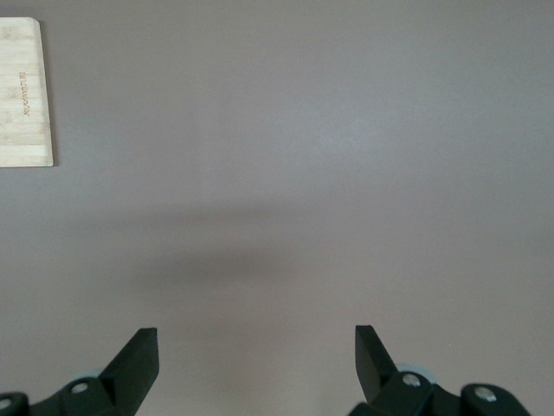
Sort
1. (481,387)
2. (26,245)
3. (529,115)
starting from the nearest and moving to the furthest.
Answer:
(481,387) < (529,115) < (26,245)

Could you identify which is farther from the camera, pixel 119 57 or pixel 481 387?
pixel 119 57

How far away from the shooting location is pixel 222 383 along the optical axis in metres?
0.628

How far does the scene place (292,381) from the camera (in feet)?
2.047

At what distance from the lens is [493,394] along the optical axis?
0.093 meters

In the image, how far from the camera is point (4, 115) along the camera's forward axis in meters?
0.561

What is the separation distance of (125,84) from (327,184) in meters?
0.380

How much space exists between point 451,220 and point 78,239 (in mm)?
661

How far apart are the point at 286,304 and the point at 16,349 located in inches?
20.46

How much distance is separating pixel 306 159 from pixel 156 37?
321 millimetres

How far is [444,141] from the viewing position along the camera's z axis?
1.835 ft

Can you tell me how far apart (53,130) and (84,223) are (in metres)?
0.168

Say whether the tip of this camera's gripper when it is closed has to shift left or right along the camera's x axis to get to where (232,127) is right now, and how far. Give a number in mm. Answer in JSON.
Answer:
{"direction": "left", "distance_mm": 68}

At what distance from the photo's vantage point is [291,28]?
542mm

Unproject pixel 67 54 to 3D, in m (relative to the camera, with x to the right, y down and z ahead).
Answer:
(-0.356, -0.261, 0.557)

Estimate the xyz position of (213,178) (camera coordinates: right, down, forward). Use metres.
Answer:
(-0.113, -0.052, 0.578)

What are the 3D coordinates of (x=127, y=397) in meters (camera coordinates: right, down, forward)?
(-0.055, 0.068, 0.120)

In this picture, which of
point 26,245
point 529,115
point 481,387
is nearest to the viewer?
point 481,387

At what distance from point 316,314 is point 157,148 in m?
0.404

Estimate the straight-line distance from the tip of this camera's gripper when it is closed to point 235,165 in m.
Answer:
0.436

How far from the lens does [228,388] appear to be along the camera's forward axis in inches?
24.76

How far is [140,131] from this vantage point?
0.571 meters

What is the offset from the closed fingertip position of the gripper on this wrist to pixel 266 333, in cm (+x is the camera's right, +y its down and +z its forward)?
(-1.3, 16.7, 44.9)

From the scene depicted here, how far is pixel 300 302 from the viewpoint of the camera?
0.603 m

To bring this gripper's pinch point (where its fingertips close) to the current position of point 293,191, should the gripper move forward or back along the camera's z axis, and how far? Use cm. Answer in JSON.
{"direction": "forward", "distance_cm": 41.3}

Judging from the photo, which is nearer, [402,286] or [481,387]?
[481,387]

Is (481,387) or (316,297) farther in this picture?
(316,297)
